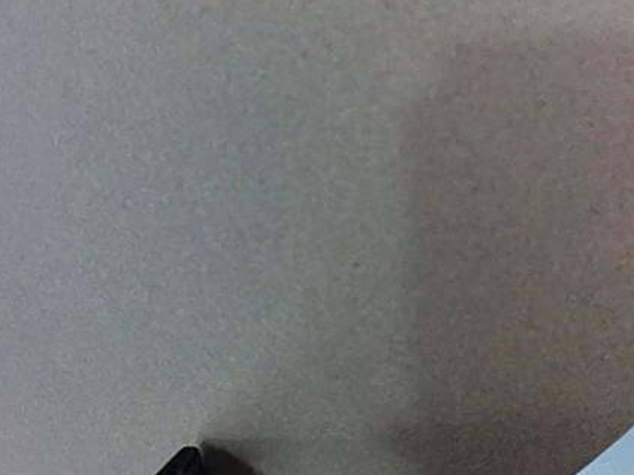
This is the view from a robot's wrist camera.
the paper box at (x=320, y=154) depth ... 0.076 m.
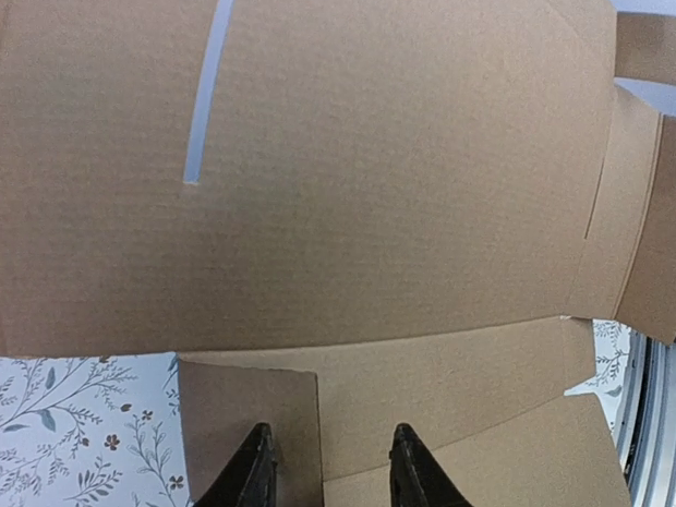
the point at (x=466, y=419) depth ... 0.186 m.
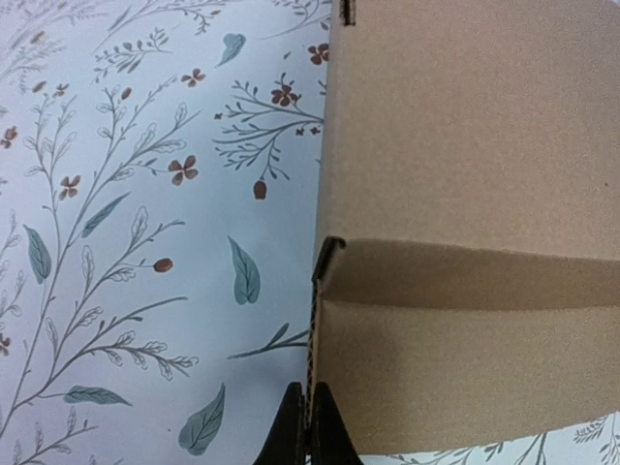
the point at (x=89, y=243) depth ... 0.124 m.
